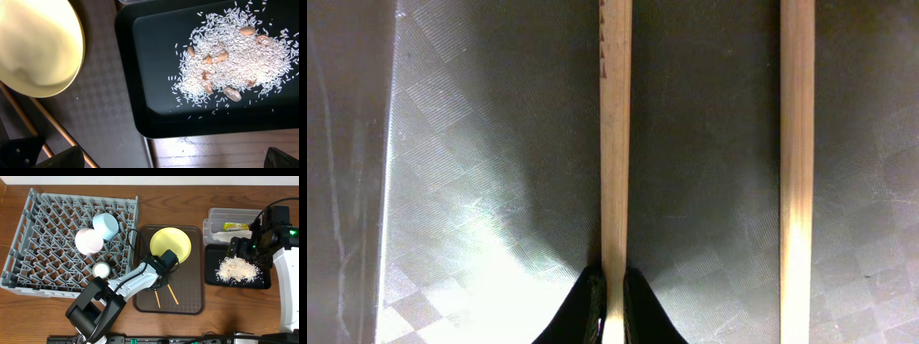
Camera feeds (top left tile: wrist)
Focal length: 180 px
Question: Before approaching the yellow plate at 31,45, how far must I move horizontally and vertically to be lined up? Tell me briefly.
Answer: I'd say 0.234 m to the left and 0.021 m up.

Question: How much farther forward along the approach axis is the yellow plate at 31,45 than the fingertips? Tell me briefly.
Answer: Estimated 0.235 m.

